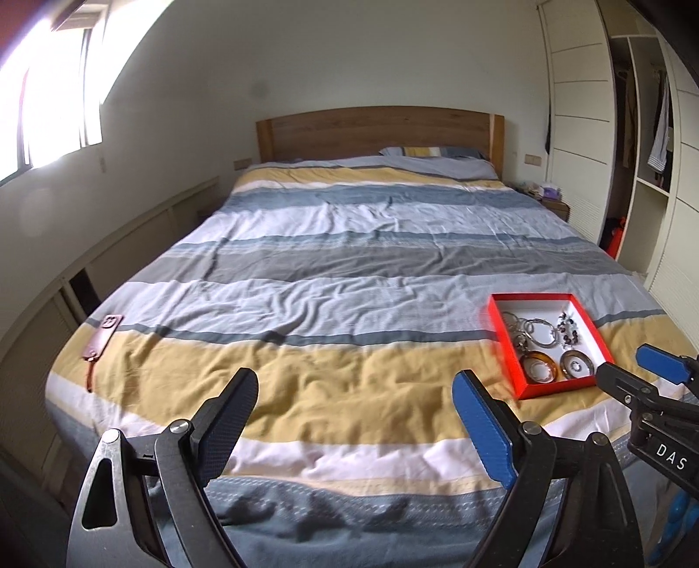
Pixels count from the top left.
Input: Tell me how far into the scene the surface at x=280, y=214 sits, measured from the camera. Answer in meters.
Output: Around 1.008 meters.
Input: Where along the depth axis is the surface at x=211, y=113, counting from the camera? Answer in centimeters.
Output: Maybe 157.5 centimeters.
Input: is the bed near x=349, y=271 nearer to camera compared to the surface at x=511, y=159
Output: yes
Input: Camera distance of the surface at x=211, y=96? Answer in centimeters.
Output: That's 147.9 centimeters.
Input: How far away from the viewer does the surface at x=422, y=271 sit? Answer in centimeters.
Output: It's roughly 59.6 centimeters from the lens.
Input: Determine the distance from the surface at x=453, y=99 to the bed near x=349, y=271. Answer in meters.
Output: approx 1.793 meters
